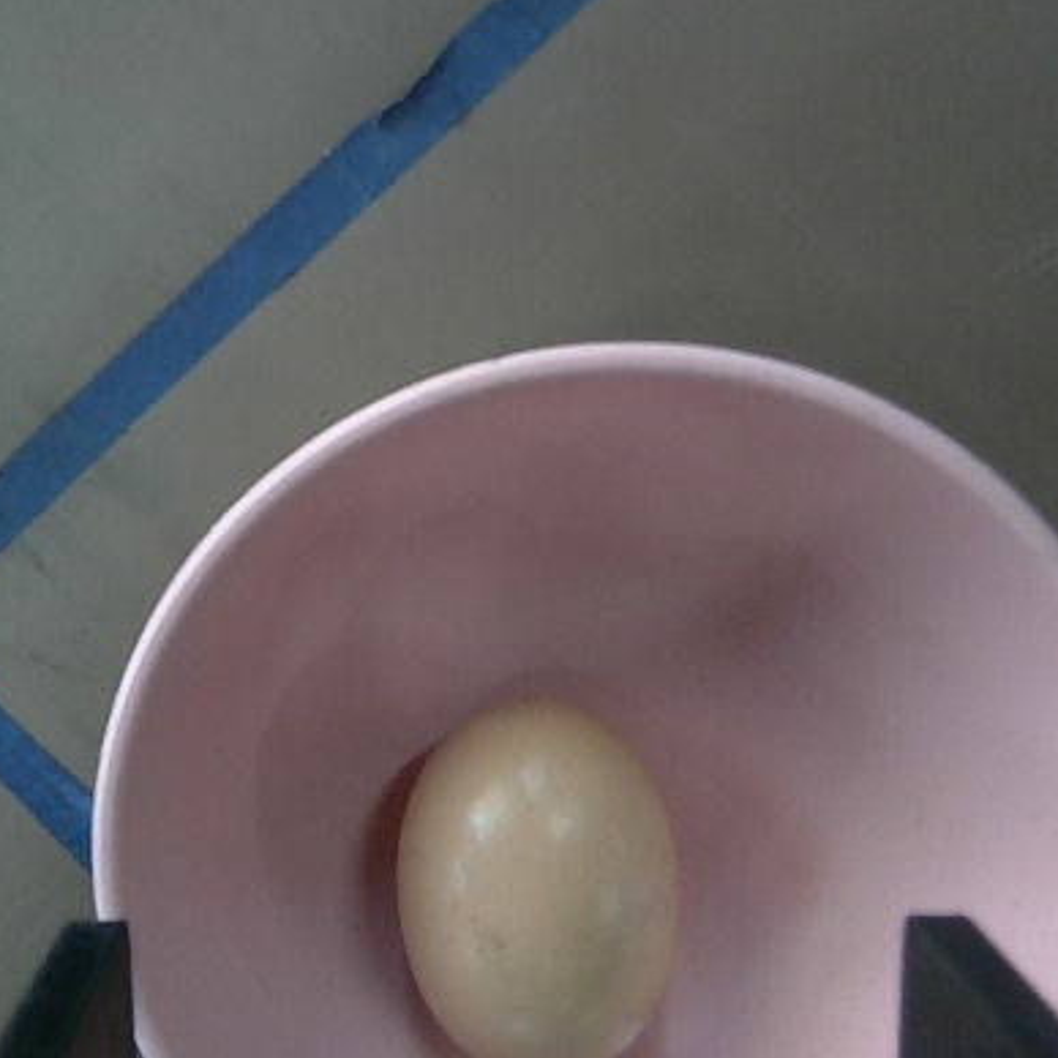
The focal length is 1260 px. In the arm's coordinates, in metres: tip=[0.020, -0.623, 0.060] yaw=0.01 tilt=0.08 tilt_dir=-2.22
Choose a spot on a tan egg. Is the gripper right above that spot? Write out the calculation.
Tan egg: at (533, 846)
Where the gripper would land: (504, 874)
Gap right in the picture ≈ 0.004 m
Gap up in the picture ≈ 0.004 m
Picture right, in the arm's axes = (cos(yaw), sin(yaw)) = (cos(0.01), sin(0.01)) = (1.000, 0.010)
Picture up, in the arm's axes = (-sin(yaw), cos(yaw)) = (-0.010, 1.000)
Move = gap right × picture right + gap up × picture up = 0.004 × (1.000, 0.010) + 0.004 × (-0.010, 1.000) = (0.004, 0.004) m
New position = tip + move = (0.020, -0.623) + (0.004, 0.004) = (0.024, -0.619) m
Distance to move = √(0.004² + 0.004²) = 0.006 m
Lined up (within 0.02 m)? 0.006 < 0.02, so yes
